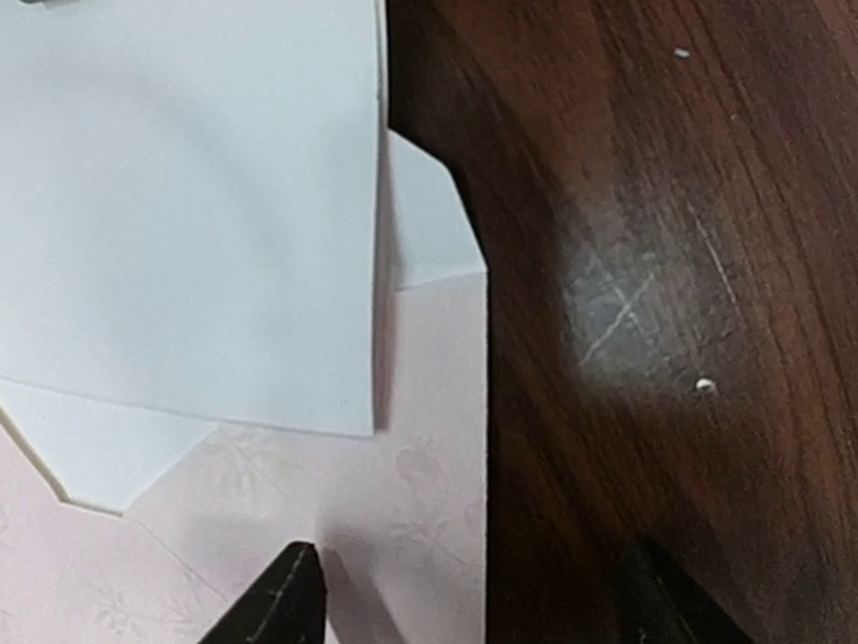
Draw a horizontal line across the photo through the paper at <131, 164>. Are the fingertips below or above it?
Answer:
below
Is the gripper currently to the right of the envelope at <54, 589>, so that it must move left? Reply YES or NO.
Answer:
YES
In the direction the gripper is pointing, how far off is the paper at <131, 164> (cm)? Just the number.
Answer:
3.5
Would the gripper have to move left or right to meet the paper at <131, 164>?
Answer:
left
